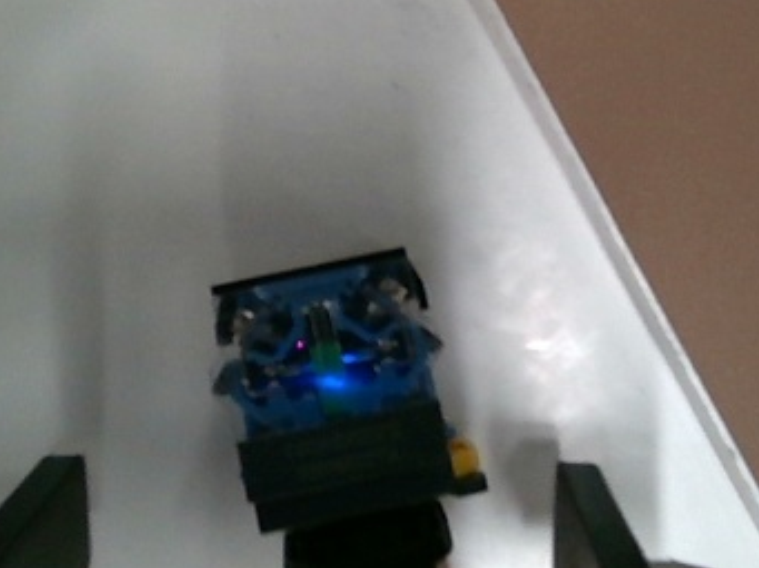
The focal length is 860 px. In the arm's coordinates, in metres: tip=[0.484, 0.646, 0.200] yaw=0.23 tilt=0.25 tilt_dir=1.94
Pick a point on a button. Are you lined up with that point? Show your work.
Button: pixel (337, 448)
Where the gripper would land: (329, 488)
Gap right in the picture: about 0.004 m
Gap up in the picture: about 0.012 m
Picture right, in the arm's axes = (cos(yaw), sin(yaw)) = (cos(0.23), sin(0.23)) = (0.974, 0.228)
Picture up, in the arm's axes = (-sin(yaw), cos(yaw)) = (-0.228, 0.974)
Move = gap right * picture right + gap up * picture up = 0.004 * (0.974, 0.228) + 0.012 * (-0.228, 0.974) = (0.001, 0.013) m
Goal = tip + move = (0.484, 0.646) + (0.001, 0.013) = (0.485, 0.659) m
Distance to move = sqrt(0.001^2 + 0.013^2) = 0.013 m
Lined up (within 0.02 m)? 0.013 < 0.02, so yes
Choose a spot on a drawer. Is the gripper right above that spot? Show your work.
Drawer: pixel (5, 83)
Where the gripper would land: (329, 488)
Gap right in the picture: about -0.065 m
Gap up in the picture: about 0.080 m
Picture right, in the arm's axes = (cos(yaw), sin(yaw)) = (cos(0.23), sin(0.23)) = (0.974, 0.228)
Picture up, in the arm's axes = (-sin(yaw), cos(yaw)) = (-0.228, 0.974)
Move = gap right * picture right + gap up * picture up = -0.065 * (0.974, 0.228) + 0.080 * (-0.228, 0.974) = (-0.082, 0.063) m
Goal = tip + move = (0.484, 0.646) + (-0.082, 0.063) = (0.402, 0.709) m
Distance to move = sqrt((-0.082)^2 + 0.063^2) = 0.103 m
Lined up (within 0.02 m)? 0.103 >= 0.02, so no
